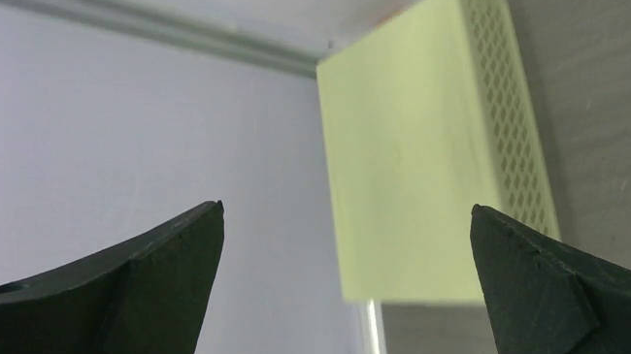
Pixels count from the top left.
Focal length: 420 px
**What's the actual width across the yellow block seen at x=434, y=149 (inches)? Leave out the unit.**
8.1

